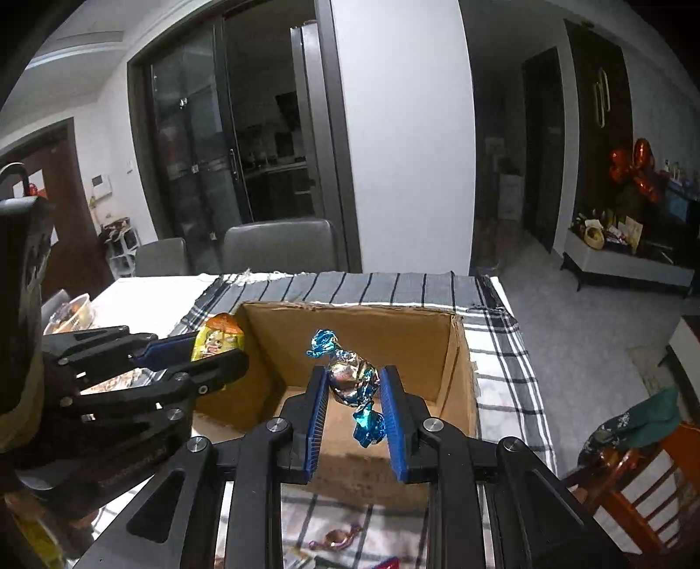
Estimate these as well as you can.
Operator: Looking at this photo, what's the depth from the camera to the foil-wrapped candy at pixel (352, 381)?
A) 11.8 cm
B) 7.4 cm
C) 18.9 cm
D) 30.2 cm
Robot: A
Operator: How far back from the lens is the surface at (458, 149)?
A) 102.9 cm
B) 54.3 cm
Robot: A
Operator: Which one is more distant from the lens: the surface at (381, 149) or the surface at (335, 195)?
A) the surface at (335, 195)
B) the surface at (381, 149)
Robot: A
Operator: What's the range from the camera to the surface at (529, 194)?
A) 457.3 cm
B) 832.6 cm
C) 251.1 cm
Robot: C
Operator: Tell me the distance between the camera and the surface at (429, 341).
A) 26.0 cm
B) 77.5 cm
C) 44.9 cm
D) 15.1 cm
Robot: A
